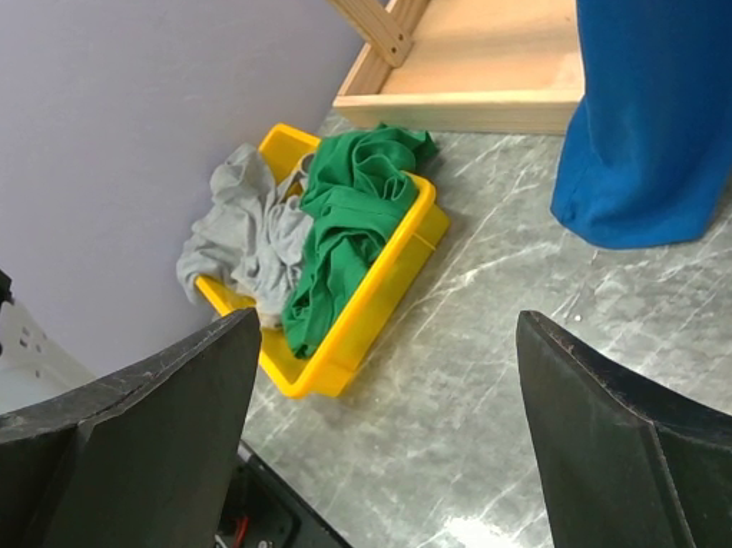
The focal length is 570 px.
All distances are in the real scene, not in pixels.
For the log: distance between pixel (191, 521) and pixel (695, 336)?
Around 37.6 cm
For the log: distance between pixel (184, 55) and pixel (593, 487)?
Around 79.9 cm
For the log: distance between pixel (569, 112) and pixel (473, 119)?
Around 12.5 cm
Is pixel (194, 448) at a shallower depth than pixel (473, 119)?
Yep
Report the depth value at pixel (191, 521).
Around 10.8 cm
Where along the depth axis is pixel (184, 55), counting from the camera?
Around 75.9 cm
